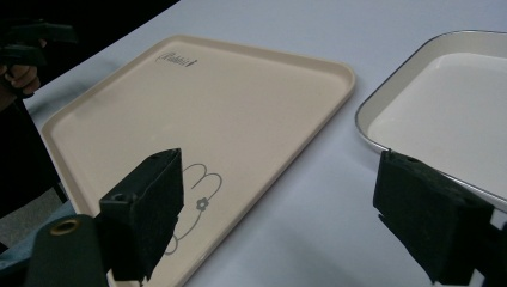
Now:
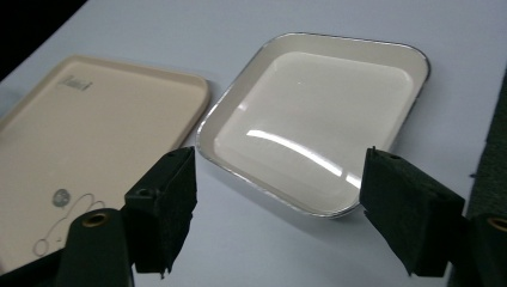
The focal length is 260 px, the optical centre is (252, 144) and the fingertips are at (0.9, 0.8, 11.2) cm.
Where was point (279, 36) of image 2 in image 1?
[450, 33]
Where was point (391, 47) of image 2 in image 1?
out of view
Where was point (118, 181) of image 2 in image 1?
[237, 155]
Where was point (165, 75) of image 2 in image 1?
[294, 61]
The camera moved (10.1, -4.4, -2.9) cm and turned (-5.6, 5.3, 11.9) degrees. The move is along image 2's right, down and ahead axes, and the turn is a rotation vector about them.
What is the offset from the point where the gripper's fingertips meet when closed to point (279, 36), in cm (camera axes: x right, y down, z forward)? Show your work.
Match in image 1: (450, 33)
Lens distortion: small
Without the rotation = (450, 33) rotated by (5.6, -5.3, -11.9) degrees = (395, -27)
Shift in x = 395 − 279 = 116 px
Pixels from centre = 395 − 252 = 143 px
Depth = (focal length × move right − pixels from centre × move ahead) / shift = (260 × 10.1 − 143 × (-2.9)) / 116 = (2626 − (-414.7)) / 116 = 3040.7 / 116 = 26.2 cm
Right of the camera = (x − centre x) × depth / focal length = (279 − 252) × 26.2 / 260 = 2.7 cm
Down from the camera = (y − centre y) × depth / focal length = (36 − 144) × 26.2 / 260 = -10.9 cm
Offset = (right, down, depth) − fingertips = (2.7, -10.9, 26.2) − (0.9, 0.8, 11.2) = (1.8, -11.7, 15.0) cm
Is that point where the fingertips would close? no
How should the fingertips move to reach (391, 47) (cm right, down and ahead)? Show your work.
Match in image 1: out of view, so can't triangulate
Estimated depth ≈ 20.4 cm
Right of the camera = (x − centre x) × depth / focal length = (391 − 252) × 20.4 / 260 = 10.9 cm
Down from the camera = (y − centre y) × depth / focal length = (47 − 144) × 20.4 / 260 = -7.6 cm
Offset = (right, down, depth) − fingertips = (10.9, -7.6, 20.4) − (0.9, 0.8, 11.2) = (10.0, -8.4, 9.2) cm
Is that point where the fingertips would close? no
